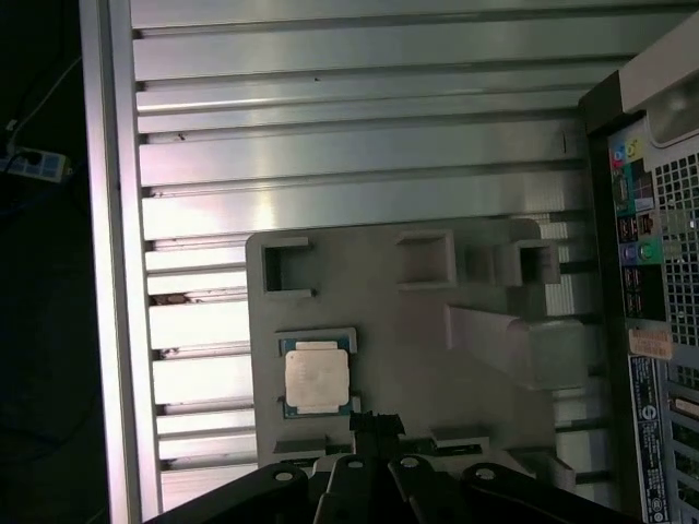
point-to-point distance the fixture plate seen at 404,326–the spot at pixel 67,180 ... 1.142 meters.
depth of the cpu seen at 317,379 ... 0.295 meters.
front-most of the fixture plate seen at 404,326, the spot at pixel 67,180 ... The fixture plate seen at 404,326.
range to the spot at pixel 314,352 ... 0.296 meters.
true distance the cpu seen at 317,379 to the spot at pixel 62,501 ... 1.198 meters.
foreground pick, the spot at pixel 62,501 vs the spot at pixel 256,197 ... The spot at pixel 256,197.
direct distance the spot at pixel 639,377–the spot at pixel 233,158 ... 0.335 meters.
the spot at pixel 639,377 distance to camera ... 0.307 meters.
